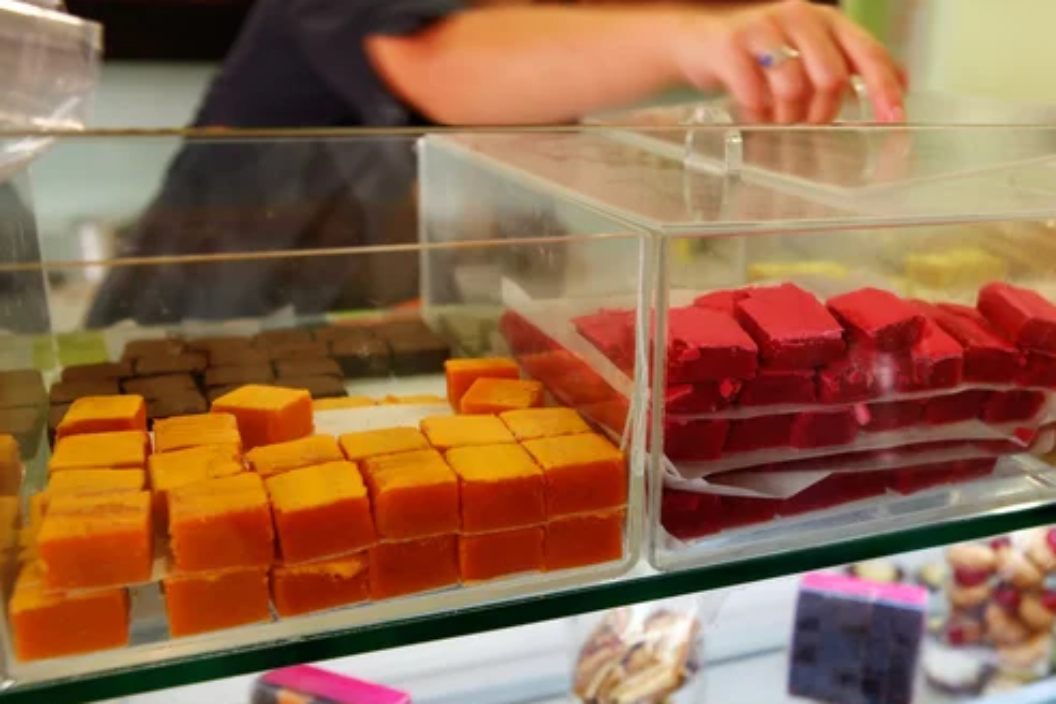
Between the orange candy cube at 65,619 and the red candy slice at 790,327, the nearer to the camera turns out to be the orange candy cube.
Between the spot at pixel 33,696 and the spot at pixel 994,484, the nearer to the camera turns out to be the spot at pixel 33,696.
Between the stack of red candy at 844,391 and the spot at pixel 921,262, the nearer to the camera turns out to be the stack of red candy at 844,391.
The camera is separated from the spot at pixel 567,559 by 0.425 m.
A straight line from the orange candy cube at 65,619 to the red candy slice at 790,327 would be 0.206 m long.
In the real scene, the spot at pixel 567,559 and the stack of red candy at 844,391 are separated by 0.096 m, point to point.
